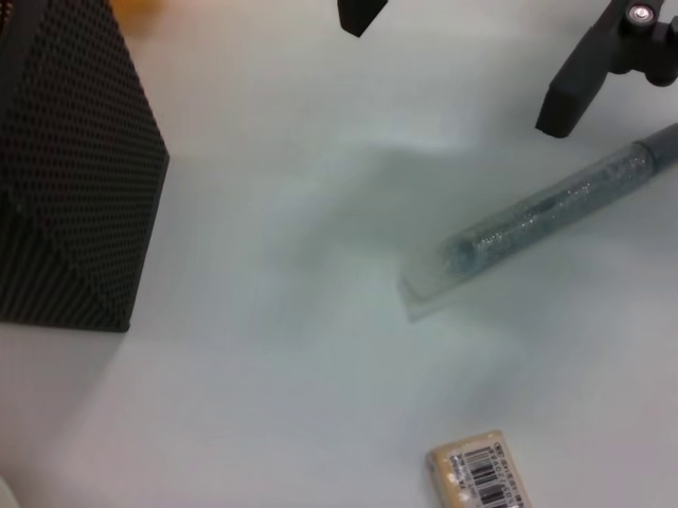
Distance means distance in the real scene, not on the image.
[INFO] measured distance the point at <617, 260> to the point at <173, 410>: 16.1 centimeters
[INFO] depth reading for the point at <414, 65>: 26.8 centimeters
[INFO] the point at <469, 69> to the point at <420, 293> dist: 10.3 centimeters
[INFO] depth of the point at <420, 293>: 22.5 centimeters
[INFO] further back: the point at <469, 69> or the point at <127, 206>: the point at <469, 69>
[INFO] the point at <180, 319> distance from viewpoint: 22.2 centimeters
[INFO] lens-to-point at <173, 410> distance: 20.9 centimeters
[INFO] the point at <617, 260> camera depth: 23.0 centimeters
